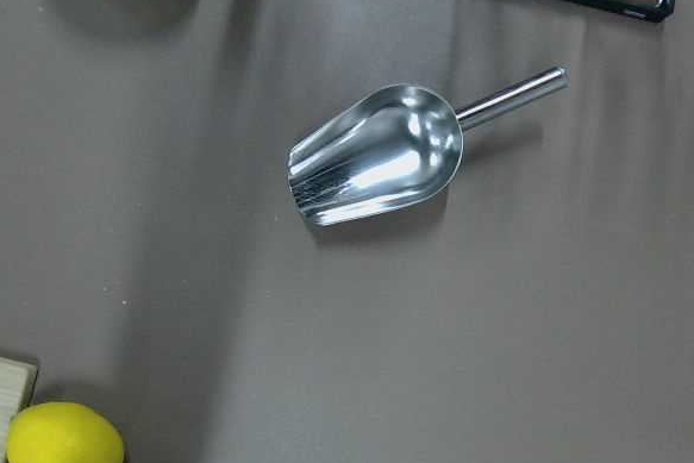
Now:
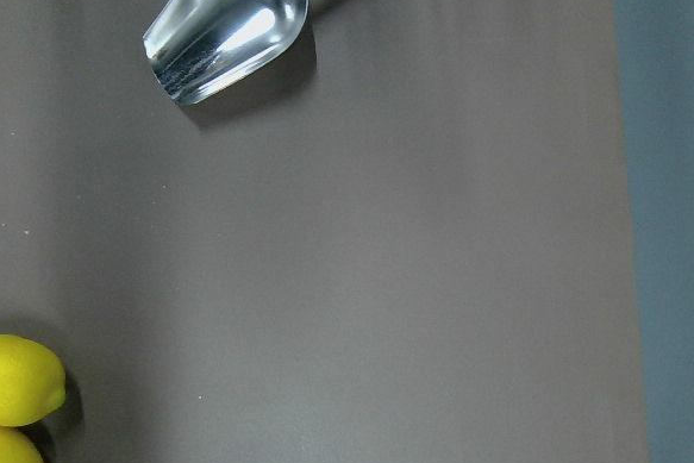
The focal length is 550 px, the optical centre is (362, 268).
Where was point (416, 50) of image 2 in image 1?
[543, 221]
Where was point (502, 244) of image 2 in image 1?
[582, 434]
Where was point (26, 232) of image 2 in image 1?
[124, 302]
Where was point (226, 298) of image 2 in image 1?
[297, 417]
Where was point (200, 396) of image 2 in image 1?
out of view
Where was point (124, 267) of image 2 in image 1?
[207, 360]
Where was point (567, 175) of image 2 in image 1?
[661, 381]
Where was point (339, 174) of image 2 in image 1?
[439, 322]
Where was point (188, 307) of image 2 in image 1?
[258, 417]
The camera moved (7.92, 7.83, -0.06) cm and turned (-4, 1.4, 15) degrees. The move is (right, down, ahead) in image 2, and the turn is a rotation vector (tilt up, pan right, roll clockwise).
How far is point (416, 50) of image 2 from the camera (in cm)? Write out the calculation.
Match in image 1: (543, 221)
Lens distortion: small
Corrected for the turn = (543, 221) rotated by (4, -1.4, -15) degrees = (507, 139)
Parallax in x = 507 - 416 = 91 px
Pixels from centre = 507 - 362 = 145 px
Depth = (focal length × move right - pixels from centre × move ahead) / parallax = (550 × 7.92 - 145 × (-0.06)) / 91 = (4356 - (-8.7)) / 91 = 4364.7 / 91 = 48.0 cm
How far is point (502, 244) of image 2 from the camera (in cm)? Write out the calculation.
Match in image 1: (582, 434)
Lens distortion: small
Corrected for the turn = (582, 434) rotated by (4, -1.4, -15) degrees = (593, 333)
Parallax in x = 593 - 502 = 91 px
Pixels from centre = 593 - 362 = 231 px
Depth = (focal length × move right - pixels from centre × move ahead) / parallax = (550 × 7.92 - 231 × (-0.06)) / 91 = (4356 - (-13.86)) / 91 = 4369.86 / 91 = 48.0 cm
